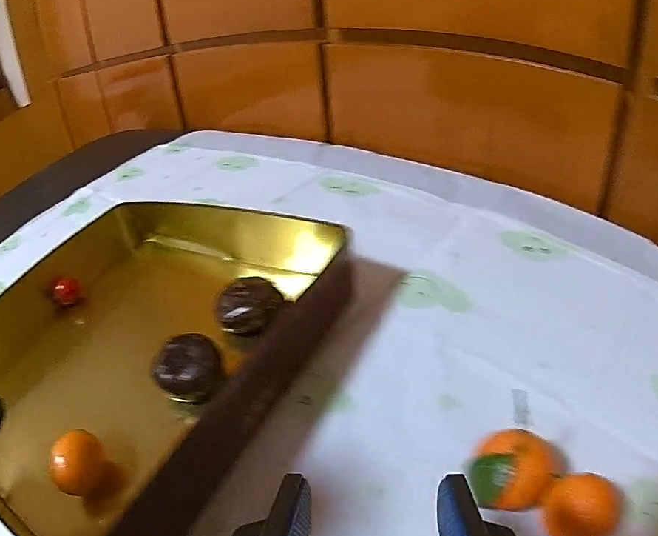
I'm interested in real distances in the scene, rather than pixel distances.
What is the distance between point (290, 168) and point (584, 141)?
0.334 metres

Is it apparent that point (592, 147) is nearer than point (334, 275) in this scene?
No

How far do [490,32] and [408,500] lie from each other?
0.438 meters

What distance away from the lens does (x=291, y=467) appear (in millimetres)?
225

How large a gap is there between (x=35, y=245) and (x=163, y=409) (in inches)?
15.89

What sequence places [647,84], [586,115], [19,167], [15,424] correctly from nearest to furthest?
1. [15,424]
2. [647,84]
3. [586,115]
4. [19,167]

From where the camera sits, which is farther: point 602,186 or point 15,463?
point 602,186

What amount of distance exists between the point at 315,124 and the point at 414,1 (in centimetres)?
24.2

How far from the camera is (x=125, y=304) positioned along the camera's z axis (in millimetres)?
369

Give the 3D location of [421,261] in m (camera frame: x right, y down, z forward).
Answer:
(0.075, -0.006, 0.365)

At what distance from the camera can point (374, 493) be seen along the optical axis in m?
0.209

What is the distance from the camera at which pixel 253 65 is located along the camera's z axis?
25.80 inches

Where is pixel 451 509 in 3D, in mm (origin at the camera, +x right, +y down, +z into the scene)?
(28, 55, 91)

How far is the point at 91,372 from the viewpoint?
1.004ft

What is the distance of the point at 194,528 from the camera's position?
19.9 centimetres

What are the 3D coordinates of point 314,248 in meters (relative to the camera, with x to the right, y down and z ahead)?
(-0.011, -0.015, 0.342)

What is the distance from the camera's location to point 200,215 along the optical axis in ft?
1.285

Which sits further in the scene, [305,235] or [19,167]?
[19,167]

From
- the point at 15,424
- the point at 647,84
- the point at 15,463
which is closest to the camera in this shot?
the point at 15,463

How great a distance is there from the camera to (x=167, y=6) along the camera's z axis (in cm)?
70.0

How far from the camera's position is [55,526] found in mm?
203

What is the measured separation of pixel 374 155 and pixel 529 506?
1.528 ft

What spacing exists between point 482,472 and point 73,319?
35.7 cm
